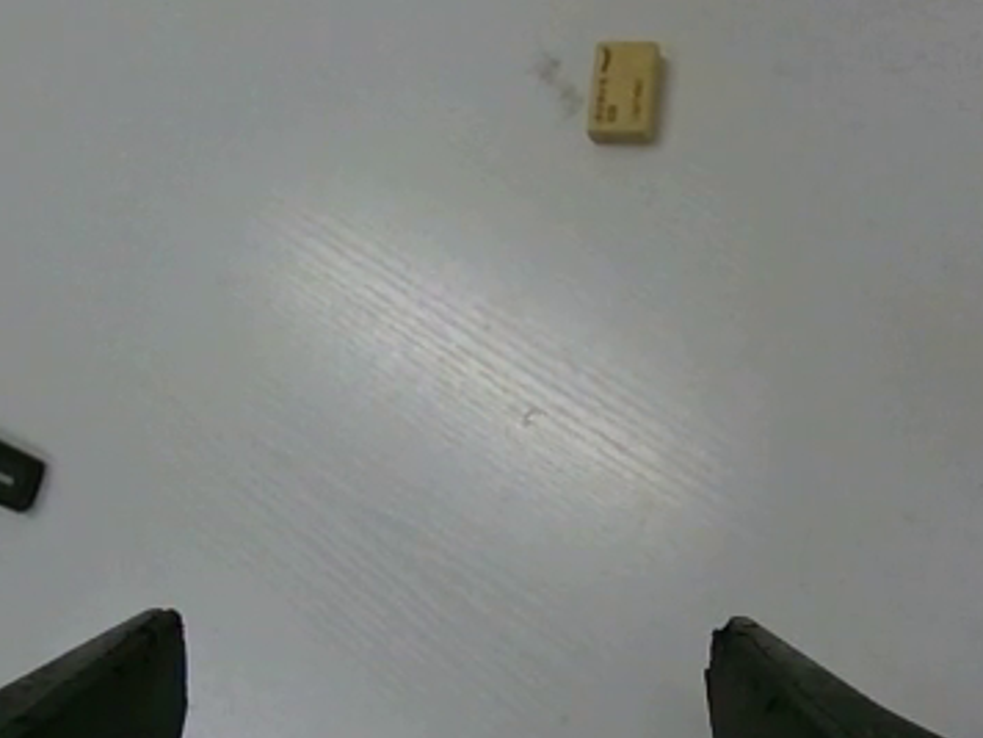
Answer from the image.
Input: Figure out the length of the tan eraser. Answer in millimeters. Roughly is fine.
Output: The overall length of the tan eraser works out to 35 millimeters.
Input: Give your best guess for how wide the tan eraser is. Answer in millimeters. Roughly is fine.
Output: A grasp on the tan eraser requires a jaw opening of about 24 millimeters.
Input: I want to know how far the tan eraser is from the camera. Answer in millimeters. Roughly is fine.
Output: The tan eraser appears at a camera distance of 378 millimeters.
